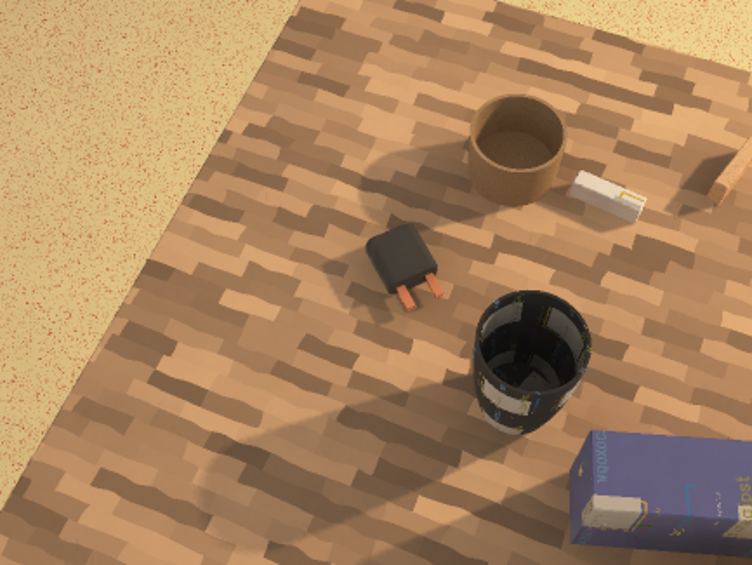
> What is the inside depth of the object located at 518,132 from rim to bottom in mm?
39
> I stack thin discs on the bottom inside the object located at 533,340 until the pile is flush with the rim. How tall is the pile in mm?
86
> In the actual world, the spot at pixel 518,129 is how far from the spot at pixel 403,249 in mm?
141
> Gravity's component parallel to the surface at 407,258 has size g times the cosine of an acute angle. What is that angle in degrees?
90
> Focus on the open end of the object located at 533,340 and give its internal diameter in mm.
63
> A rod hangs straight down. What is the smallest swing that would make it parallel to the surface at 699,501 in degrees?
90
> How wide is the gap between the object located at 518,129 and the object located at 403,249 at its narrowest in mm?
60
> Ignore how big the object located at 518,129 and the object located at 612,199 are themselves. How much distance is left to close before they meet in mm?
14
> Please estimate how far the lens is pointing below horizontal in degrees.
62
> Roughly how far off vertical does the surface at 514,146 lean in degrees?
90
